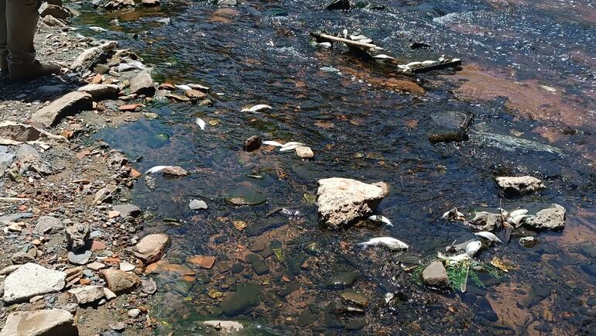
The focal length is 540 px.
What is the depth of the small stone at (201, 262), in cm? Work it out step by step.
Endpoints: (186, 260), (215, 262)
Physical size ≈ 21.4 cm
Size in pixels = √((215 - 186)² + (262 - 260)²) = 29 px
Depth = focal length × physical size / size in pixels = 540 × 21.4 / 29 = 398.5 cm
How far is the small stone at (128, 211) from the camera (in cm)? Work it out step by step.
Endpoints: (112, 210), (139, 207)
Physical size ≈ 21.9 cm
Size in pixels = √((139 - 112)² + (210 - 207)²) = 27 px
Depth = focal length × physical size / size in pixels = 540 × 21.9 / 27 = 438.0 cm
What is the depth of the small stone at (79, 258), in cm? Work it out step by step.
Endpoints: (67, 256), (91, 254)
Physical size ≈ 17.4 cm
Size in pixels = √((91 - 67)² + (256 - 254)²) = 24 px
Depth = focal length × physical size / size in pixels = 540 × 17.4 / 24 = 391.5 cm
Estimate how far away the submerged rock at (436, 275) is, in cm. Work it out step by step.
Endpoints: (421, 273), (447, 273)
Physical size ≈ 19.2 cm
Size in pixels = 447 - 421 = 26 px
Depth = focal length × physical size / size in pixels = 540 × 19.2 / 26 = 398.8 cm
